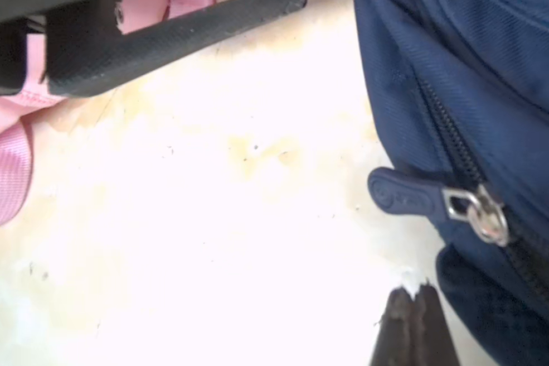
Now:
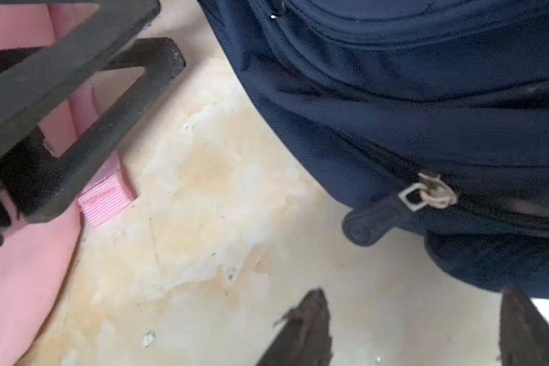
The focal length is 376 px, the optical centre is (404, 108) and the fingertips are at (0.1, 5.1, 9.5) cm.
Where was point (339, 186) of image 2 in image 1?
[389, 131]
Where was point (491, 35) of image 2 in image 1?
out of view
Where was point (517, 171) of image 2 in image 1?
out of view
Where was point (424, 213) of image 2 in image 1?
[459, 228]
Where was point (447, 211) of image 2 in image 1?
[486, 247]
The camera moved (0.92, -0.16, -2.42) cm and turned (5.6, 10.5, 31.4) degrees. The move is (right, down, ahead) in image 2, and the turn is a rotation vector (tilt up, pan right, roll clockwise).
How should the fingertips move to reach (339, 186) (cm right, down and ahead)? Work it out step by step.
In image 1: (389, 131)
Lens distortion: small
Corrected for the turn = (389, 131) rotated by (-5.6, -10.5, -31.4) degrees = (346, 191)
Shift in x = 346 - 339 = 7 px, too small to triangulate
Depth ≈ 15.0 cm
Right of the camera ≈ -2.6 cm
Down from the camera ≈ 2.9 cm
From the fingertips = (right, down, depth) - fingertips = (-2.6, 2.9, 15.0) - (0.1, 5.1, 9.5) = (-2.7, -2.2, 5.5) cm
Is that point where the fingertips would close? no
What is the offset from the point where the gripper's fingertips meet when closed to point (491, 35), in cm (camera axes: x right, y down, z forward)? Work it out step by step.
In image 1: out of view, so can't triangulate
Depth ≈ 12.8 cm
Right of the camera ≈ 3.0 cm
Down from the camera ≈ -2.3 cm
From the fingertips = (right, down, depth) - fingertips = (3.0, -2.3, 12.8) - (0.1, 5.1, 9.5) = (2.9, -7.4, 3.3) cm
Is that point where the fingertips would close? no
